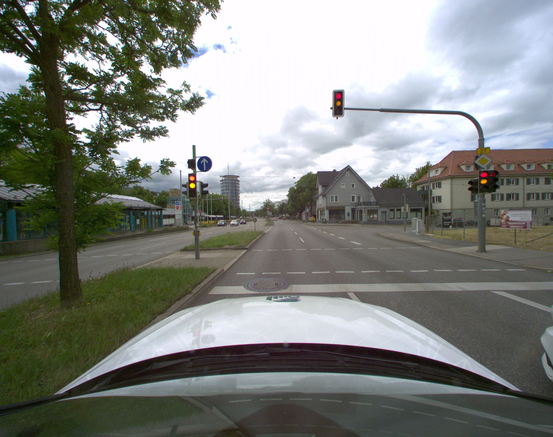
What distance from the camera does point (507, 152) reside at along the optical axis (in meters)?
43.2

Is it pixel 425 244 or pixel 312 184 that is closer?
pixel 425 244

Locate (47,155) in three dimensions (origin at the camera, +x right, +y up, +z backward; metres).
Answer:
(-3.58, 0.93, -3.18)

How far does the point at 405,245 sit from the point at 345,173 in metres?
35.0

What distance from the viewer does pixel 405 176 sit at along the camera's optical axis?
57.1 metres

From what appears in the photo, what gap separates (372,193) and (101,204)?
45.2 m

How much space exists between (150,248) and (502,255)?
16.2m

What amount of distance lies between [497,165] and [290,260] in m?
55.2

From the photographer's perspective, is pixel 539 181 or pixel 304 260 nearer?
pixel 304 260

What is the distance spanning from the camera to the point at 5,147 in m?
2.65

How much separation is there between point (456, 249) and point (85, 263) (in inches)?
606

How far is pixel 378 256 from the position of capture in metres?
8.08

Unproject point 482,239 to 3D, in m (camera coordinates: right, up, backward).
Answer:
(10.39, -1.14, -10.62)

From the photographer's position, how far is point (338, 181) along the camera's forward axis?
43546 millimetres

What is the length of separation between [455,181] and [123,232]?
52919 mm

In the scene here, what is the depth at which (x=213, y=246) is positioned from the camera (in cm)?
1028

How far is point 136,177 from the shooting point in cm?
361

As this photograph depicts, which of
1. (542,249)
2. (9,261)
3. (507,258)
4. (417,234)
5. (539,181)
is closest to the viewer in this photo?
(507,258)

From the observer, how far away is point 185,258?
7.96m

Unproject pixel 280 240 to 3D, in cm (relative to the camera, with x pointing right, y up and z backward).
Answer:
(-2, -154, -1394)

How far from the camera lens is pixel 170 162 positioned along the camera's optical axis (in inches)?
152

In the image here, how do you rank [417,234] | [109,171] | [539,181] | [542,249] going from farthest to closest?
[539,181], [417,234], [542,249], [109,171]

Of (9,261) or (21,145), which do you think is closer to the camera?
(21,145)
